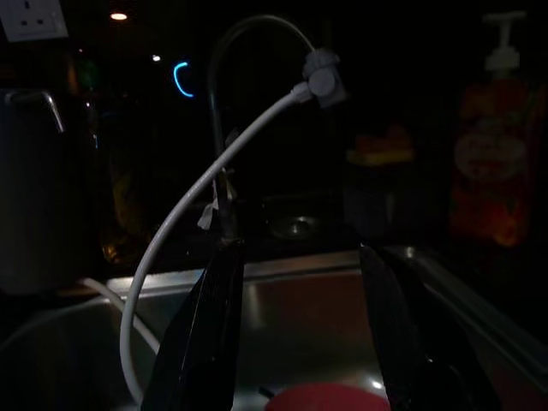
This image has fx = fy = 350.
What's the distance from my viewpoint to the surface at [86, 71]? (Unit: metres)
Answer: 0.441
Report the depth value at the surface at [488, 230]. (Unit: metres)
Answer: 0.429
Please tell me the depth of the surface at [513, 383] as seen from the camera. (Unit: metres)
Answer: 0.286
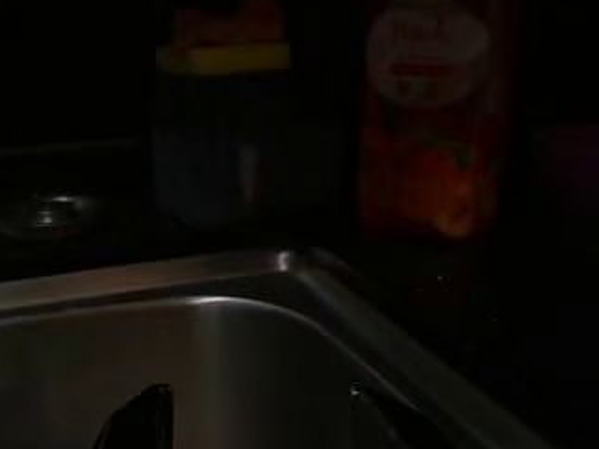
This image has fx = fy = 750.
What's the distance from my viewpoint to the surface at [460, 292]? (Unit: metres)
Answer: 0.427
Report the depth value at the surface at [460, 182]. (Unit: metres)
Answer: 0.483
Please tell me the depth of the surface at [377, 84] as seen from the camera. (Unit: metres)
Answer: 0.491
